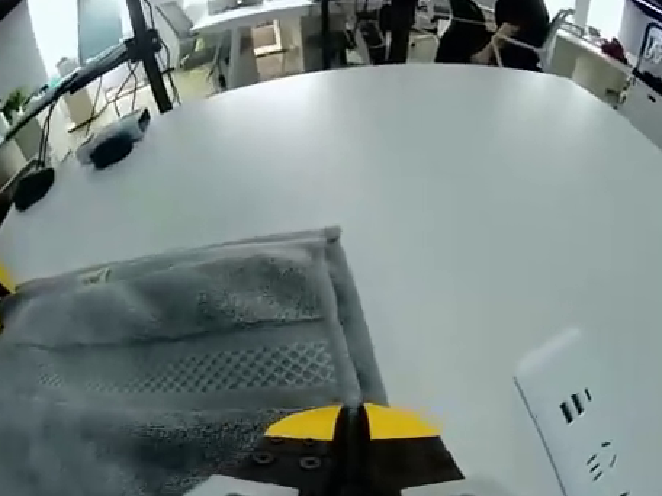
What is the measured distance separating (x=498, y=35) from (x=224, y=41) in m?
1.66

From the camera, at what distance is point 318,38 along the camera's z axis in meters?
2.11

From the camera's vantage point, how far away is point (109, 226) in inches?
8.81

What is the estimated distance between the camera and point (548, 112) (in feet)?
1.08

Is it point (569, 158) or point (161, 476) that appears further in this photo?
point (569, 158)

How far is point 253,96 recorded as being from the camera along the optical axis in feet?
1.19

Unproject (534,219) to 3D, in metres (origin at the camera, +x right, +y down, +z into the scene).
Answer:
(0.154, -0.024, 0.196)

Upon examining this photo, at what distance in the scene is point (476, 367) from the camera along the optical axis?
5.28 inches

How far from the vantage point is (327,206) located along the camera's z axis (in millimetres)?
213

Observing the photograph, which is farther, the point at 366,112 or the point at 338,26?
the point at 338,26

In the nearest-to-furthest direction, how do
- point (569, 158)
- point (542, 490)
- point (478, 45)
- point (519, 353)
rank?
point (542, 490)
point (519, 353)
point (569, 158)
point (478, 45)

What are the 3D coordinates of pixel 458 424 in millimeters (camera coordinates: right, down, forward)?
(59, 82, 117)

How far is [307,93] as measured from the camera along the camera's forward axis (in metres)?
0.35

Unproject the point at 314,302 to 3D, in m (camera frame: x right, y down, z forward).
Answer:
(-0.008, 0.027, 0.152)

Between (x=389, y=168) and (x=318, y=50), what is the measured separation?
254.9cm

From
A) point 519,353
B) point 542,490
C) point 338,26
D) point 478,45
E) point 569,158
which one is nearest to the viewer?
point 542,490

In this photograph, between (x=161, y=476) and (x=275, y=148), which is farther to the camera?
(x=275, y=148)

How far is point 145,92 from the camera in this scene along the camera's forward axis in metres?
2.16

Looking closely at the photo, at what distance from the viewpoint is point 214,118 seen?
1.085ft

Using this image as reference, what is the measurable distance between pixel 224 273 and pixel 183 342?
45 millimetres

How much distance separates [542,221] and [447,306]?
0.386 feet

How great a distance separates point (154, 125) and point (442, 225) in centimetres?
38.9

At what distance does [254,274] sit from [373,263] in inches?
2.72
